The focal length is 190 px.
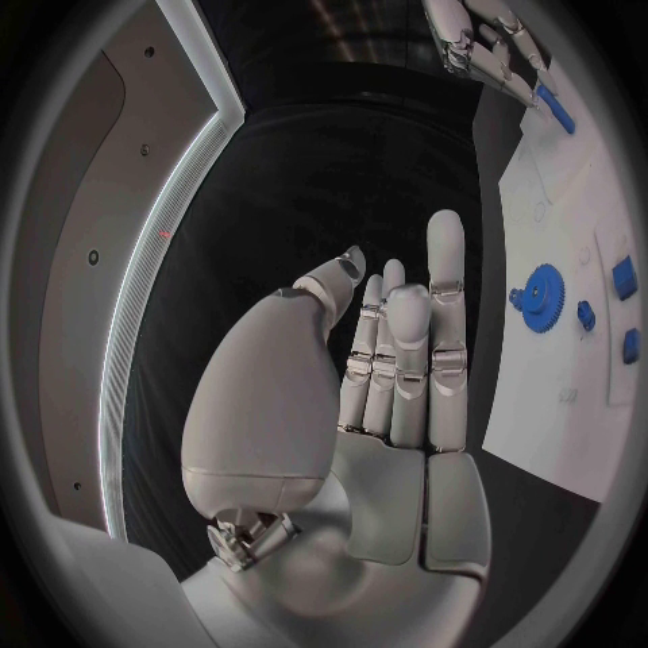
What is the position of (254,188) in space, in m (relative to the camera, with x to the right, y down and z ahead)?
(-0.319, -0.487, 0.693)

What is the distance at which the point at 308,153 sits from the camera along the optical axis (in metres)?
0.66

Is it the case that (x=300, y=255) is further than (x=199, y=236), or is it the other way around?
(x=199, y=236)

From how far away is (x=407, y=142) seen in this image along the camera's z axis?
0.55 metres

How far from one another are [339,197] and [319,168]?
6.71 inches

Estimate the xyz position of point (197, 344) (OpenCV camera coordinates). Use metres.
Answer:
(-0.500, 0.060, 0.611)

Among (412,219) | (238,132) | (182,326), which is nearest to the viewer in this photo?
(412,219)

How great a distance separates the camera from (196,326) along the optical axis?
630 mm

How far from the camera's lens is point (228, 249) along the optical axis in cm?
65.5

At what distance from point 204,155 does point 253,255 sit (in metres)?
0.86

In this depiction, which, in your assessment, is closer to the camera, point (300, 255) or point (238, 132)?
point (300, 255)

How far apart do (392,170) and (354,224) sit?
24.1 centimetres

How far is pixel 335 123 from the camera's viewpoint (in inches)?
26.09

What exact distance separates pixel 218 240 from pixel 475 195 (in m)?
1.07

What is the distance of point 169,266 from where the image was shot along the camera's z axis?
30.57 inches

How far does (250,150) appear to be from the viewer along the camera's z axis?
2.585ft

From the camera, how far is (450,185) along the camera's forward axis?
506mm

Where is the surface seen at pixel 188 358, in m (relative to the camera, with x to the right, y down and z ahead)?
(-0.556, 0.106, 0.614)

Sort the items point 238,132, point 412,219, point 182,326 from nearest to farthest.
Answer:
point 412,219, point 182,326, point 238,132

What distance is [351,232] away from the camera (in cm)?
53.2

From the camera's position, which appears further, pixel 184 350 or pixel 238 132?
pixel 238 132

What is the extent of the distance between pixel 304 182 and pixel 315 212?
145 mm

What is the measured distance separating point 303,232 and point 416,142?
0.56m
